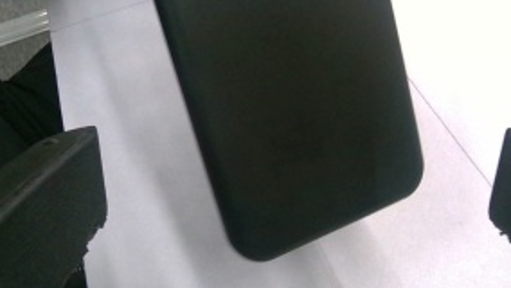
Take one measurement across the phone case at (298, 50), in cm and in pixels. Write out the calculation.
Physical size ~ 7.3 cm
Opposite edges: (182, 87), (395, 21)
Size in the image = sqrt((395 - 182)**2 + (87 - 21)**2) = 223 px
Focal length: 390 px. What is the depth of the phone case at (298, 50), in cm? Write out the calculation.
Distance from the camera = focal length * physical size / size in the image = 390 * 7.3 / 223 = 12.8 cm
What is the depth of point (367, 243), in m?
0.187
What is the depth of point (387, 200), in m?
0.135
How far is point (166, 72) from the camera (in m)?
0.248
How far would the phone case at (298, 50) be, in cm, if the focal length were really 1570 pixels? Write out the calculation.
Distance from the camera = focal length * physical size / size in the image = 1570 * 7.3 / 223 = 51.4 cm
